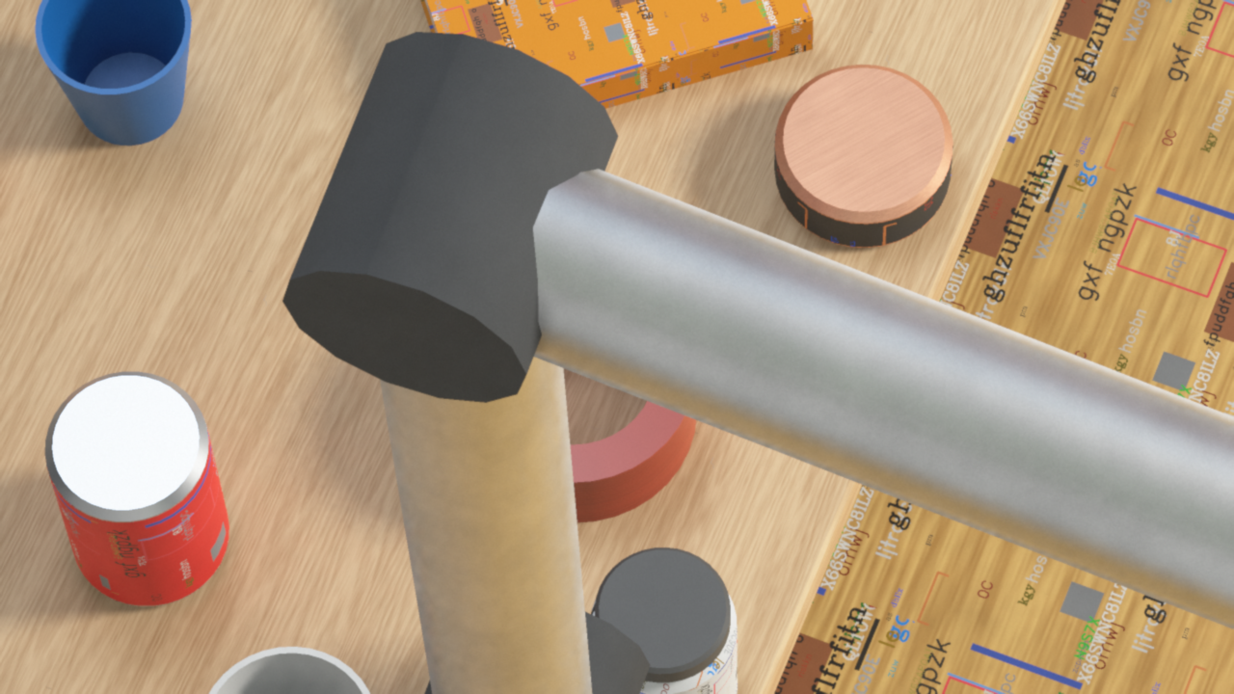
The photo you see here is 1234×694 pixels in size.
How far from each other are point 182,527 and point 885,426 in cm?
68.8

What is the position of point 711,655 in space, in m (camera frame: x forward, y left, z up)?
(2.298, -0.042, -0.137)

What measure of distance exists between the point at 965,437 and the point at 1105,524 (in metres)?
0.06

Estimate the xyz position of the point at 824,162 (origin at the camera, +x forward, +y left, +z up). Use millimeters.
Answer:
(2469, -99, 88)

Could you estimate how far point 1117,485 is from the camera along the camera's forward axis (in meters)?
1.73

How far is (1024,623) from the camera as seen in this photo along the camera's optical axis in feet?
10.94

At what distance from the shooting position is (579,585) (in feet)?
6.69

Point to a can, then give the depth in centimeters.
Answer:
(138, 488), 232.5 centimeters

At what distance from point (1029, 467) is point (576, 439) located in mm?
741

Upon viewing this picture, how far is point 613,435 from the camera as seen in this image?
2.40 meters

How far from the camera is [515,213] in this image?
171.7cm

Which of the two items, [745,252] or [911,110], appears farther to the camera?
[911,110]

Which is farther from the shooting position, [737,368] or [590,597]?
[590,597]

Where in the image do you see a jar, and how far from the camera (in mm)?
(674, 620), 2301 mm

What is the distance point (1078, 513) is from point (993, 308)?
5.589ft

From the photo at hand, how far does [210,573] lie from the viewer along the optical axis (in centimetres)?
241.6

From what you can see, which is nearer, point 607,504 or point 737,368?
point 737,368

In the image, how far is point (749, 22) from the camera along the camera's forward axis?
8.223 feet

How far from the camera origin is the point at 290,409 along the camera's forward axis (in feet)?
8.07
